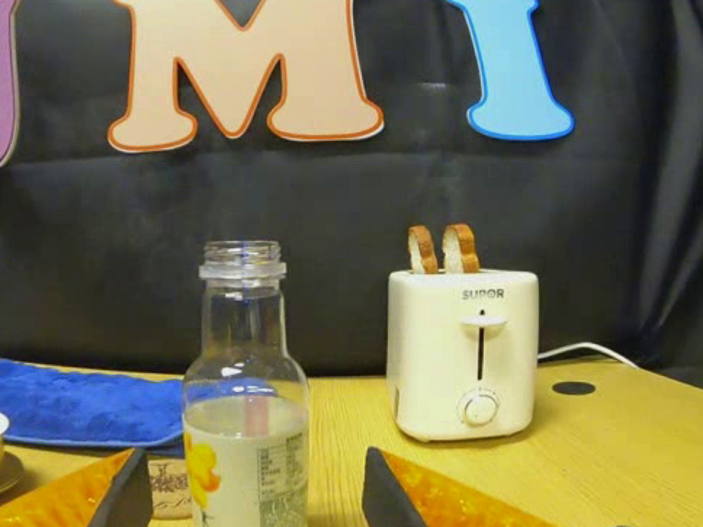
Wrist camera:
How far from the camera would you say the white toaster seen at (465, 357) is? (in mm)
Answer:
407 millimetres
How far away from the viewer does the surface at (647, 170) sit? (in mm)
Answer:
650 millimetres
Is the surface at (340, 131) in excess of 400 millimetres from the lens? Reply YES or NO.
Answer:
YES
I want to know how far the surface at (79, 304) is from the camera. (in mm)
Answer:
611 millimetres
distance camera the surface at (458, 21)
(in mm)
Answer:
627 millimetres
depth from camera for the surface at (333, 279)
(in mm)
Answer:
637 millimetres
How much distance lies between the white toaster seen at (465, 357) and the surface at (647, 170), point to point? (in mm)
Answer:
538 millimetres
The surface at (124, 347) is less than 830 millimetres from camera, true? Reply YES or NO.
Answer:
YES
